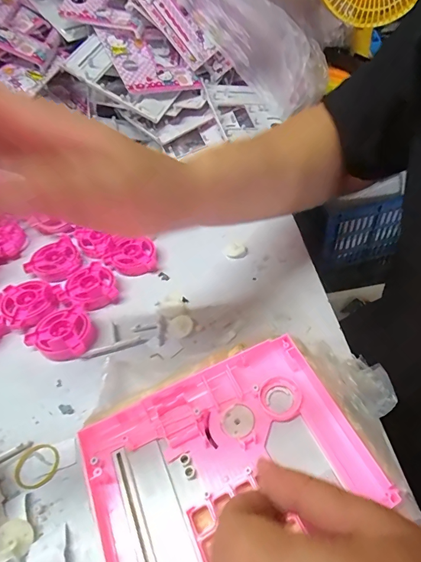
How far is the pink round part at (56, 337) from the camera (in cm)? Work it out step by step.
Endpoints: (42, 355), (88, 314)
Physical size ≈ 5.5 cm
Size in the image = √((88 − 42)² + (355 − 314)²) = 62 px
Focal length ≈ 370 px
Depth = focal length × physical size / size in the image = 370 × 5.5 / 62 = 32.8 cm
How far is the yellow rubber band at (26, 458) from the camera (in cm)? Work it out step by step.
Endpoints: (14, 467), (58, 467)
Physical size ≈ 3.2 cm
Size in the image = 58 − 14 = 44 px
Depth = focal length × physical size / size in the image = 370 × 3.2 / 44 = 26.9 cm
